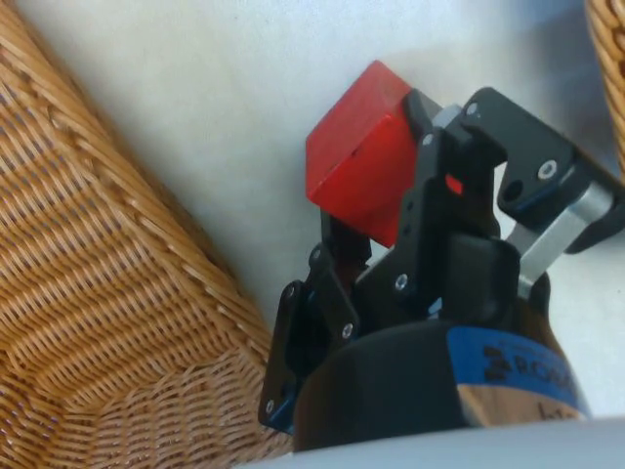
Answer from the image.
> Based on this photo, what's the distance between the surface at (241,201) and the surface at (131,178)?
~8.5 cm.
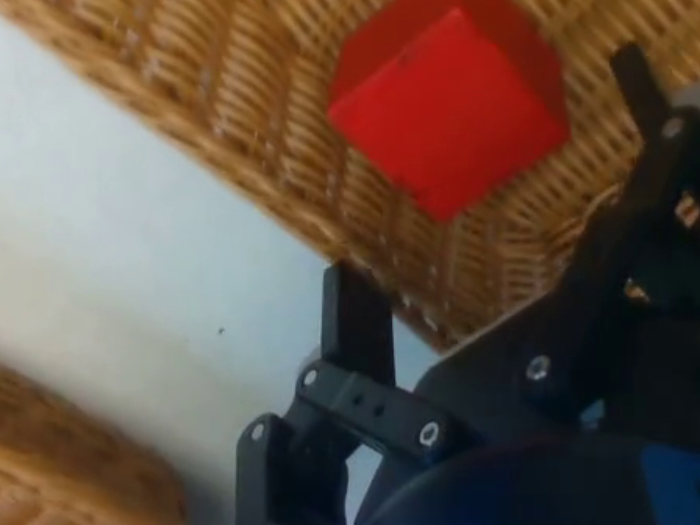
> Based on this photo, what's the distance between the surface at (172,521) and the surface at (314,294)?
~11.9 cm.
